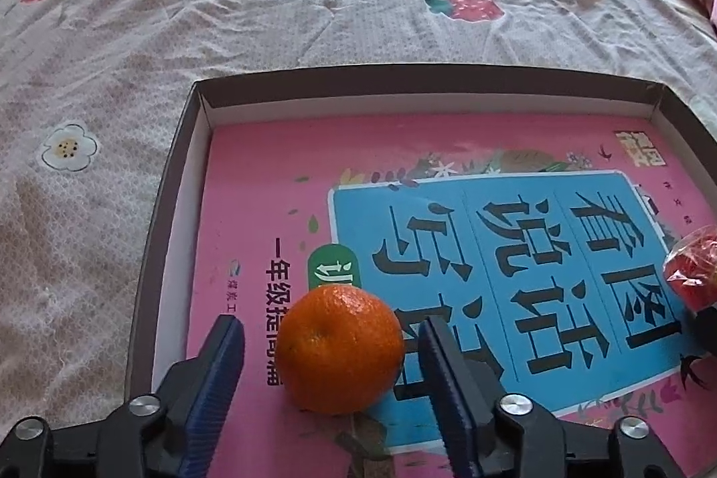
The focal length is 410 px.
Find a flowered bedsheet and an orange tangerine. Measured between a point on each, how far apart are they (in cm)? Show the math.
Flowered bedsheet: pixel (73, 41), depth: about 26.0 cm
Orange tangerine: pixel (341, 349), depth: about 11.1 cm
Gap across the image: about 27.6 cm
Depth gap = 26.0 - 11.1 = 14.9 cm
Straight-line distance = sqrt(gap across the image^2 + depth gap^2) = sqrt(27.6^2 + 14.9^2) = 31.4 cm
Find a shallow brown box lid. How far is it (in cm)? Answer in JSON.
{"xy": [171, 187], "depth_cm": 15.5}
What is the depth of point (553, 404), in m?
0.123
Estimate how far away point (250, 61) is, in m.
0.253
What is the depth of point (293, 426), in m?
0.124
